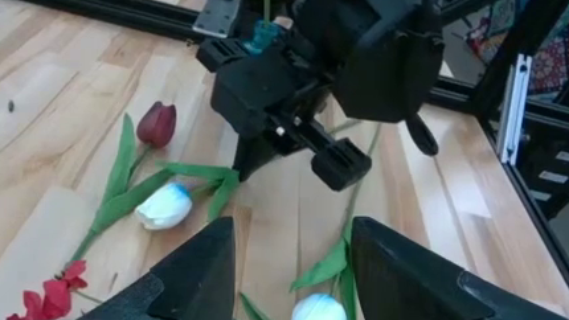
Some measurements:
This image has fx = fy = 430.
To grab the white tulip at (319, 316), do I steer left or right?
Right
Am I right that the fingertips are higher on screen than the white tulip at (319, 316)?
Yes
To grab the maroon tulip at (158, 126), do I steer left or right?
Left
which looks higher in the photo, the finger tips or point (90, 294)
The finger tips
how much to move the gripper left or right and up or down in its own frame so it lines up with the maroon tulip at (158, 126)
10.3 centimeters left, 5.0 centimeters down
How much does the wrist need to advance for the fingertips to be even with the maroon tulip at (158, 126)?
About 30.1 centimeters
